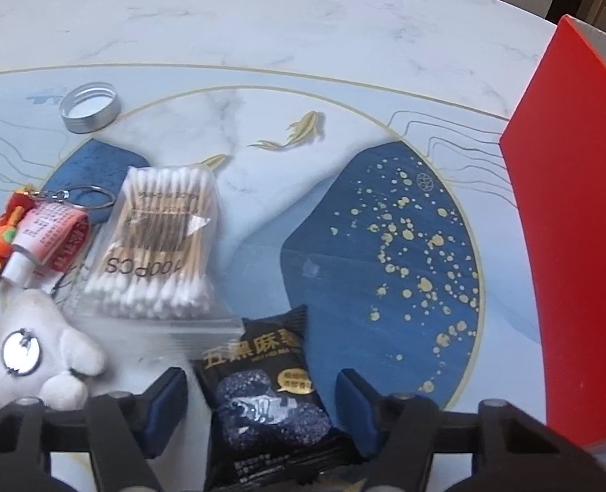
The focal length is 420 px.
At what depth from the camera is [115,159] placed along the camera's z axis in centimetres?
22.7

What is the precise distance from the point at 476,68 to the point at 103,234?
0.325 metres

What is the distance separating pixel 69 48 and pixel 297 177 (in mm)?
249

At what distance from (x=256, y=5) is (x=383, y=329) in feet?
1.038

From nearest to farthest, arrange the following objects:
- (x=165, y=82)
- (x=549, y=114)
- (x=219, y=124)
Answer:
1. (x=549, y=114)
2. (x=219, y=124)
3. (x=165, y=82)

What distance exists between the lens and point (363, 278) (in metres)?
0.200

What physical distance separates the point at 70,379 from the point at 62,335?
1.8 cm

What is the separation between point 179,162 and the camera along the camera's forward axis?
229 mm

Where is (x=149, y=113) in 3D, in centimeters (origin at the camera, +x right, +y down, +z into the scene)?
(-9.7, -8.8, 25.1)

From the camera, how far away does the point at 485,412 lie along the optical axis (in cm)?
8.4

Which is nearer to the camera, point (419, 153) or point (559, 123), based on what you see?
point (559, 123)

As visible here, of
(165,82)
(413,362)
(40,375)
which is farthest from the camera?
(165,82)

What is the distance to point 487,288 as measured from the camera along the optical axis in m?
0.205

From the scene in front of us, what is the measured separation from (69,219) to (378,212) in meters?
0.157

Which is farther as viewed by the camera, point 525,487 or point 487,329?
point 487,329

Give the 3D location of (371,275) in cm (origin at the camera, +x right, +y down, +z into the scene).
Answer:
(3.3, 1.4, 20.1)

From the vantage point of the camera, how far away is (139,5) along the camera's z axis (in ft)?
1.122

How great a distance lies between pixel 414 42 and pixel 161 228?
286 mm

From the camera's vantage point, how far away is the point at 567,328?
17.1 centimetres

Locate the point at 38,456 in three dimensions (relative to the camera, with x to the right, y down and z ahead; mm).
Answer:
(-47, 37, 58)

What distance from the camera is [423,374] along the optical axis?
176 mm

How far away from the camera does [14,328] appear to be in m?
0.139

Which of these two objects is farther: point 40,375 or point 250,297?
point 250,297
